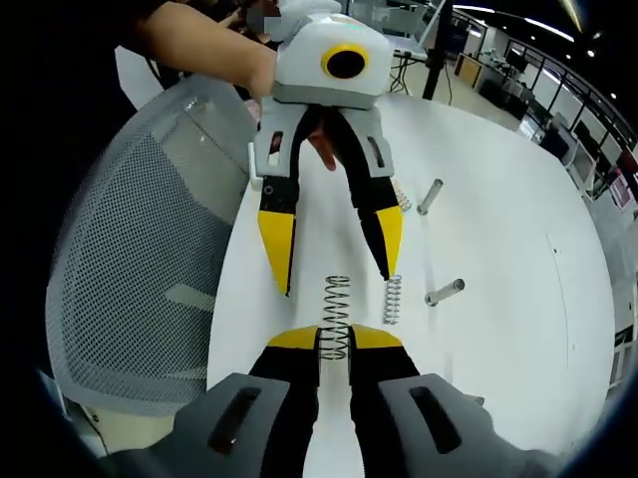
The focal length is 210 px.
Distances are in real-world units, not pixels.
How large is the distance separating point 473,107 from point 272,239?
3782mm

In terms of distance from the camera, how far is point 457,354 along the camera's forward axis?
0.17m

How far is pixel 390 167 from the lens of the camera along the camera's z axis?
5.55 inches

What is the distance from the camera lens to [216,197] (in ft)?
0.82

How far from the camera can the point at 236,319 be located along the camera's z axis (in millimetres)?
188

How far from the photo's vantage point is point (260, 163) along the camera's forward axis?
11.8 cm

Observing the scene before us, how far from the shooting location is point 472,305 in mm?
198

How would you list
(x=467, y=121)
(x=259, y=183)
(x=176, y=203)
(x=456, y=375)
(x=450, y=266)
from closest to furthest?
(x=259, y=183) → (x=456, y=375) → (x=176, y=203) → (x=450, y=266) → (x=467, y=121)

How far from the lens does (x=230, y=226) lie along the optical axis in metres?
0.27

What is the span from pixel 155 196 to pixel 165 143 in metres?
0.06

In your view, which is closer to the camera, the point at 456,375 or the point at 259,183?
the point at 259,183

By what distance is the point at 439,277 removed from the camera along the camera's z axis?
21.7 centimetres

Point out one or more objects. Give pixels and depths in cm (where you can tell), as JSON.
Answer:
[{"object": "loose spring", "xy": [391, 300], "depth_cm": 20.4}, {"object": "coil spring", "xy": [336, 300]}]

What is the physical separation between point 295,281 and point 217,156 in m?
0.20

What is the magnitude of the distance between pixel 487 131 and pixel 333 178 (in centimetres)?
52.7

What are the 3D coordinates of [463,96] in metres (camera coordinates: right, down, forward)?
(2.341, -2.408, 2.487)

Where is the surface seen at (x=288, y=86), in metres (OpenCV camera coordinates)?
(-0.024, -0.091, 0.104)

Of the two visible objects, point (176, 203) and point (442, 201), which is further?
point (442, 201)
